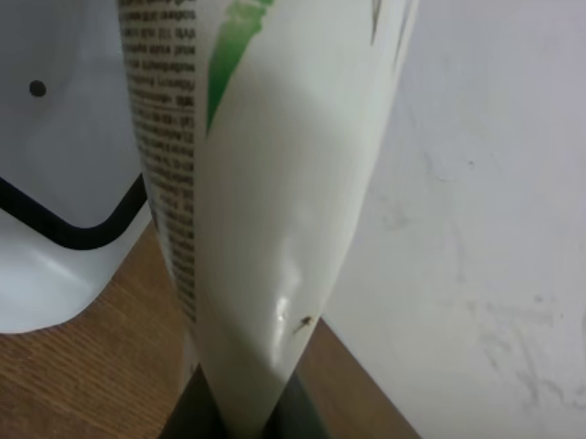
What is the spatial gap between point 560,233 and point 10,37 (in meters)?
0.247

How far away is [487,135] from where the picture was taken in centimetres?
20.2

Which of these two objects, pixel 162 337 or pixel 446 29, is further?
pixel 162 337

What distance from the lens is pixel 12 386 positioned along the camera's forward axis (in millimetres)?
162

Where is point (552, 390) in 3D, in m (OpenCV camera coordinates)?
(0.193, 0.129, 0.352)

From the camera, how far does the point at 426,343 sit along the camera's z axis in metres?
0.354

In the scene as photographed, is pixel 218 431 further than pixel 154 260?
No

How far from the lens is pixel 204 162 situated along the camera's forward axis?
0.068 meters

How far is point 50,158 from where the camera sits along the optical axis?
117 mm

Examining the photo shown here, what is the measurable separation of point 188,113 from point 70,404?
0.560 feet

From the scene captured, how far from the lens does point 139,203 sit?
0.449 feet

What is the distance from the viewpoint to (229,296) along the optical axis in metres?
0.074

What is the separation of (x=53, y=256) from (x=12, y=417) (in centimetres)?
9.0

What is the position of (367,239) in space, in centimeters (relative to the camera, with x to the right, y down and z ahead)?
(4.5, 1.3, 27.9)

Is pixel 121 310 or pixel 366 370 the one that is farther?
pixel 366 370

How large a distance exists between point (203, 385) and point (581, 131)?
0.186 m

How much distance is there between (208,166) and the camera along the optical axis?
0.224 feet

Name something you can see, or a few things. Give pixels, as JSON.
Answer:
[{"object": "white tube", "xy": [263, 180]}]
